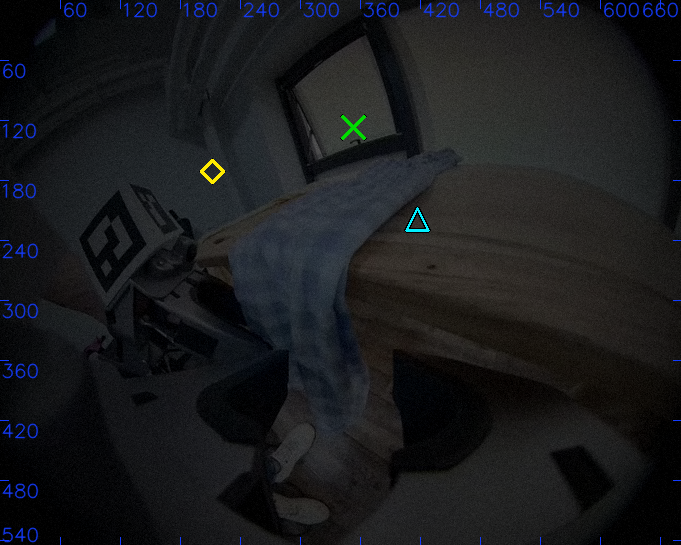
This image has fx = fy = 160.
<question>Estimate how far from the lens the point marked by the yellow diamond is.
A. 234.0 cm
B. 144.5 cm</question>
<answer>B</answer>
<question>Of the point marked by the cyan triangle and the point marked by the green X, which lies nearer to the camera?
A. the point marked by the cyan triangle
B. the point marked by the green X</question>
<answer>A</answer>
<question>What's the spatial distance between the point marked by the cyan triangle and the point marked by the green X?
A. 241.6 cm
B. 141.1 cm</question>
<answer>B</answer>
